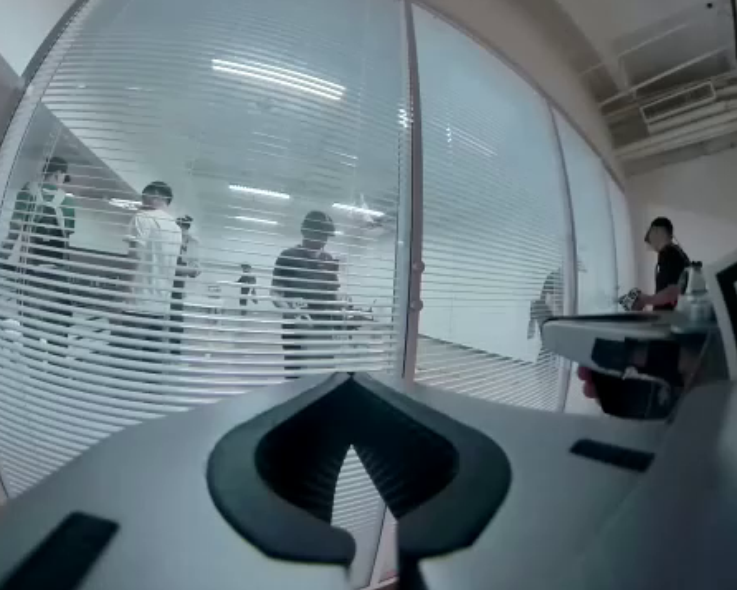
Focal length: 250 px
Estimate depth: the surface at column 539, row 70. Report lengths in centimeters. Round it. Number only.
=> 86
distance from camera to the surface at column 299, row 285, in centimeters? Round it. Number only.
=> 51
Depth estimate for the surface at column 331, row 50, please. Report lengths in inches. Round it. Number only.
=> 18
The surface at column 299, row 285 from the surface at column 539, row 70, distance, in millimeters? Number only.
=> 1599
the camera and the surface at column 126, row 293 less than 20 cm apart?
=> no
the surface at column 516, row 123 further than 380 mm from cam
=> yes
